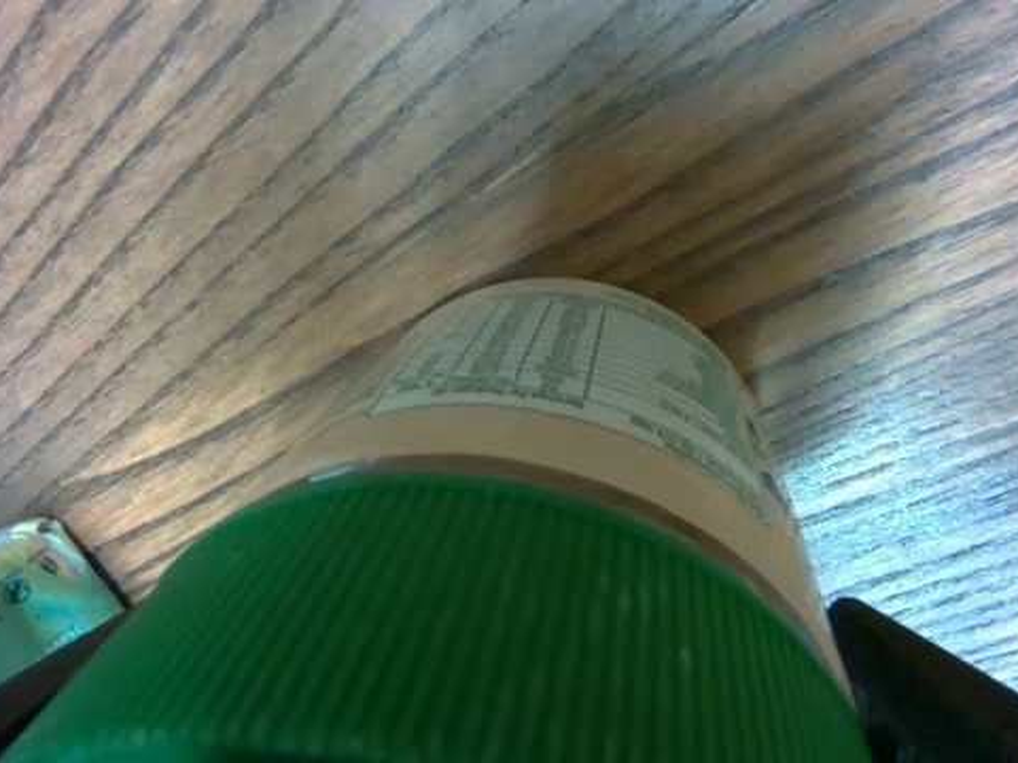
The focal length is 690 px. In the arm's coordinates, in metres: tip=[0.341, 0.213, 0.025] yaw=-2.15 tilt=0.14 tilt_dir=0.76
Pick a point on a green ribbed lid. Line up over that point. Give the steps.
Green ribbed lid: at (408, 617)
Going straight down, the gripper lands at: (551, 505)
Gap right in the image ≈ -0.003 m
Gap up in the image ≈ 0.032 m (measured parallel to the ground, though from here the point appears below the landing spot)
Image right, in the arm's axes = (cos(yaw), sin(yaw)) = (cos(-2.15), sin(-2.15)) = (-0.547, -0.837)
Image up, in the arm's axes = (-sin(yaw), cos(yaw)) = (0.837, -0.547)
Move = gap right * image right + gap up * image up = -0.003 * (-0.547, -0.837) + 0.032 * (0.837, -0.547) = (0.028, -0.015) m
New position = tip + move = (0.341, 0.213) + (0.028, -0.015) = (0.369, 0.198) m
Distance to move = sqrt(0.028^2 + (-0.015)^2) = 0.032 m
Lined up before the move (within 0.02 m)? 0.032 >= 0.02, so no
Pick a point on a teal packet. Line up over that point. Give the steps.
Teal packet: at (15, 596)
Going straight down, the gripper lands at: (551, 505)
Gap right in the image ≈ -0.101 m
Gap up in the image ≈ -0.021 m
Image right, in the arm's axes = (cos(yaw), sin(yaw)) = (cos(-2.15), sin(-2.15)) = (-0.547, -0.837)
Image up, in the arm's axes = (-sin(yaw), cos(yaw)) = (0.837, -0.547)
Move = gap right * image right + gap up * image up = -0.101 * (-0.547, -0.837) + (-0.021) * (0.837, -0.547) = (0.038, 0.096) m
New position = tip + move = (0.341, 0.213) + (0.038, 0.096) = (0.379, 0.309) m
Distance to move = sqrt(0.038^2 + 0.096^2) = 0.103 m
Lined up before the move (within 0.02 m)? 0.103 >= 0.02, so no
